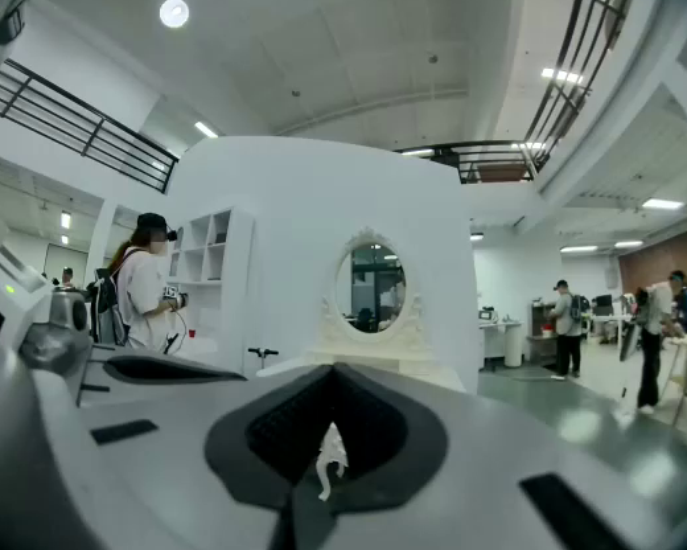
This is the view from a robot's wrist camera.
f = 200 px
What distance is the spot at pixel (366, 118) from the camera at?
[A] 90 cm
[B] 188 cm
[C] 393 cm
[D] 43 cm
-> C
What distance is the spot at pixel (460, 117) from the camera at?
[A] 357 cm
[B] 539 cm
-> A
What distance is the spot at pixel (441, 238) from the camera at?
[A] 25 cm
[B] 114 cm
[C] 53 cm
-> B
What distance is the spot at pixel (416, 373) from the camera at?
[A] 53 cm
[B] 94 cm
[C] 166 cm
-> B
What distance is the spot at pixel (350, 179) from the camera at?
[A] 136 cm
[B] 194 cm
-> A
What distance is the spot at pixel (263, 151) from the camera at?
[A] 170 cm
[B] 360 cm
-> A
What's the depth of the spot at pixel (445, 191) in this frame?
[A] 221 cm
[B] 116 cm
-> B
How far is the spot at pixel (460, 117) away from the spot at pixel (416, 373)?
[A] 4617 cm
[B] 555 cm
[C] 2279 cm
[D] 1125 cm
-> B
